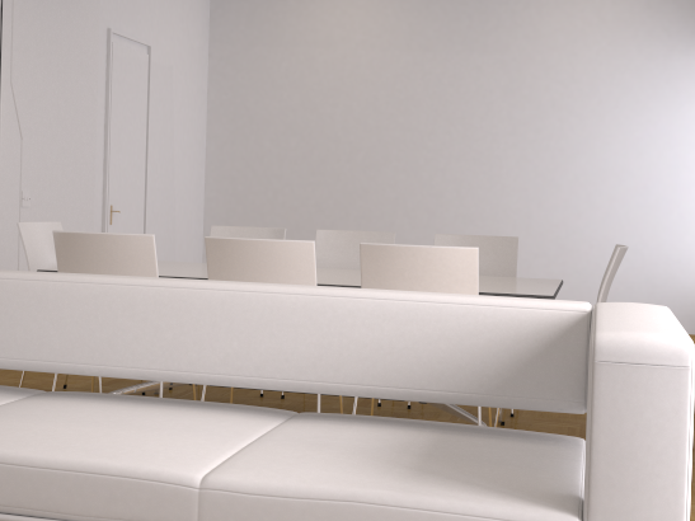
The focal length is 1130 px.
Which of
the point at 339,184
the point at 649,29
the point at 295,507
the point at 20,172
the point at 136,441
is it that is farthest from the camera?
the point at 339,184

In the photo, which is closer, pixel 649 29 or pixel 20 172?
pixel 20 172

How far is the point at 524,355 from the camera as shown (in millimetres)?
2761

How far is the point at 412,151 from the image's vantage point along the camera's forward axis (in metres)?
11.0

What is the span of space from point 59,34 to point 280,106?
366cm

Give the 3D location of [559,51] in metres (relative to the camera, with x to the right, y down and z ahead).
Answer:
(1.98, -1.96, 10.62)

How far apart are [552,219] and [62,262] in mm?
6644

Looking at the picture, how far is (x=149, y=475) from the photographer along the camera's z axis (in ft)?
7.57

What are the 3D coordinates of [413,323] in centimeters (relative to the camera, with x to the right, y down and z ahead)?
(16, 16, 283)

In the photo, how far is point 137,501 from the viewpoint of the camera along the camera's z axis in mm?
2309

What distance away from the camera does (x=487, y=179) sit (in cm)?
1081

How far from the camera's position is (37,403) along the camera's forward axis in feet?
9.67

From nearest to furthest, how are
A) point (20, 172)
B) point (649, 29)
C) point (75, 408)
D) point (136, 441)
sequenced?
point (136, 441), point (75, 408), point (20, 172), point (649, 29)

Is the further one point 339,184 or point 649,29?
point 339,184

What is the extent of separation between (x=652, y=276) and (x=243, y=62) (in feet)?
14.6

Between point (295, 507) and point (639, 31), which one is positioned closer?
point (295, 507)

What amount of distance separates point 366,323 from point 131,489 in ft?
2.61

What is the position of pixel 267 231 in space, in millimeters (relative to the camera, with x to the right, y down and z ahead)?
(-482, -172, 6758)

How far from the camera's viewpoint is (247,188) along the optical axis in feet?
37.2

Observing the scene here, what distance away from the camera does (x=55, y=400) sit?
9.82ft

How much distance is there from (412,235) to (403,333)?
8184 mm

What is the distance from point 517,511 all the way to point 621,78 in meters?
8.90

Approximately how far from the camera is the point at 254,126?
11.3m
